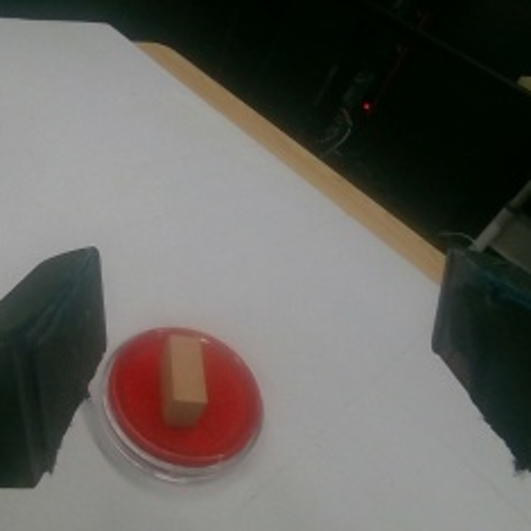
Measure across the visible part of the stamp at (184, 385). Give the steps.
True size ~ 3.9 cm
Opposite edges: (184, 337), (184, 425)
Size in the image = 425 - 337 = 88 px
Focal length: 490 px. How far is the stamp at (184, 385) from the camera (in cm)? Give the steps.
Distance from the camera = focal length * true size / size in the image = 490 * 3.9 / 88 = 21.7 cm
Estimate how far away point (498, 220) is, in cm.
152.4
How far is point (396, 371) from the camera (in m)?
0.321
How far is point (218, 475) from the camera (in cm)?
22.5
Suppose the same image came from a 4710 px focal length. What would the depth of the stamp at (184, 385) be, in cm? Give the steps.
Distance from the camera = focal length * true size / size in the image = 4710 * 3.9 / 88 = 208.7 cm
